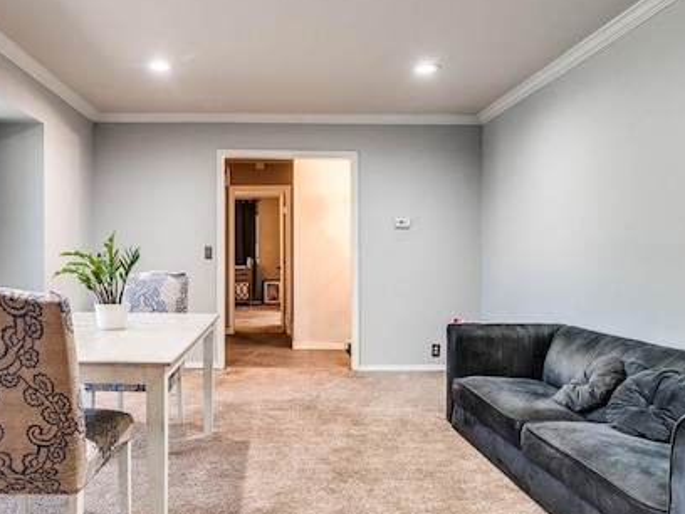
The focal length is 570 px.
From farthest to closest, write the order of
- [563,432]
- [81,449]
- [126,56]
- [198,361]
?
[198,361] → [126,56] → [563,432] → [81,449]

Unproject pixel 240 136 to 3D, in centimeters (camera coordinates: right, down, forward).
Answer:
(-99, -115, 544)

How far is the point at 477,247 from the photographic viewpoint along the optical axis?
575 cm

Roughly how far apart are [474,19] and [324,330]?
14.1 ft

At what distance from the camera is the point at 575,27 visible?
3540mm

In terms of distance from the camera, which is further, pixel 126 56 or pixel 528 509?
pixel 126 56

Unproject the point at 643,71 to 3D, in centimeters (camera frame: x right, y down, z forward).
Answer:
(159, -99, 328)

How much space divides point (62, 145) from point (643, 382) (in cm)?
428

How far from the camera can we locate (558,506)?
2432 millimetres

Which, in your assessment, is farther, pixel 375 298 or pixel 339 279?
pixel 339 279

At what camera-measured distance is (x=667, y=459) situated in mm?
2197

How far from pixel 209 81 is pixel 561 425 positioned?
3.33 metres

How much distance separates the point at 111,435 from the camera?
1.99 m

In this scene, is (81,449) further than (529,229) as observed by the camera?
No

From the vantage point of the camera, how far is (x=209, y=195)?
5.42 m

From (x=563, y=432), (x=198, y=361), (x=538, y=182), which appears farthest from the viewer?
(x=198, y=361)

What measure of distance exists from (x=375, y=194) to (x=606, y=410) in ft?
10.7

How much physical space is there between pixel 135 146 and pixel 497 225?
135 inches

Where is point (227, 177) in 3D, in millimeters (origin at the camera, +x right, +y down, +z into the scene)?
(-1622, -1115, 7886)

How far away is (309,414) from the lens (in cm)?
396

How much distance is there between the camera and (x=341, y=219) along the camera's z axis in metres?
6.95

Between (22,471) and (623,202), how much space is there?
10.7ft

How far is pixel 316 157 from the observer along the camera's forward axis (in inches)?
219
